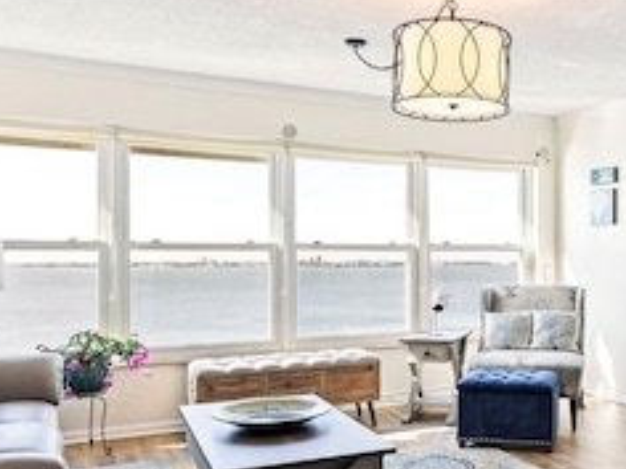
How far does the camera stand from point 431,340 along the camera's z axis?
17.7 feet

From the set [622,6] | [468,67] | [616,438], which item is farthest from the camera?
[616,438]

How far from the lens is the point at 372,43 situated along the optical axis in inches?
179

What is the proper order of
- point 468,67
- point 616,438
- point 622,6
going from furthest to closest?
point 616,438, point 622,6, point 468,67

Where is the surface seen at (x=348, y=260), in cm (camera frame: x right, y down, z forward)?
(30, 20, 608)

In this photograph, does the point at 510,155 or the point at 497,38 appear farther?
the point at 510,155

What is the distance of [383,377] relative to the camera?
602 centimetres

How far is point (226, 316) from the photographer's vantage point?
19.0 feet

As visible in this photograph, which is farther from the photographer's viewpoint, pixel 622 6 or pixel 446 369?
pixel 446 369

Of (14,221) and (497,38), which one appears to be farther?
(14,221)

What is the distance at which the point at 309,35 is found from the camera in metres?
4.48

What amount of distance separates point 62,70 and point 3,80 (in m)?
0.32

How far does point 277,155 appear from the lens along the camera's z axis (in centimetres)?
591

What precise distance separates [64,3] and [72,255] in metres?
1.83

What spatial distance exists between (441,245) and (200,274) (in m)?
1.86

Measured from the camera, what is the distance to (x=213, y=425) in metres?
3.37

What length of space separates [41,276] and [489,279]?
128 inches

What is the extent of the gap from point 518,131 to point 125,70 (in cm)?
302

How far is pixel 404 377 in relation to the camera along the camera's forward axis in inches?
239

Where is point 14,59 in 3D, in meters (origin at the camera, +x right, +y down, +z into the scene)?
(-1.71, -1.05, 5.36)

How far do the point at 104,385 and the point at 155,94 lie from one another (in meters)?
1.95

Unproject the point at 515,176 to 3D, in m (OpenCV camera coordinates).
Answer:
(1.75, -0.51, 6.59)

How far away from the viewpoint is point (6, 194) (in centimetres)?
549
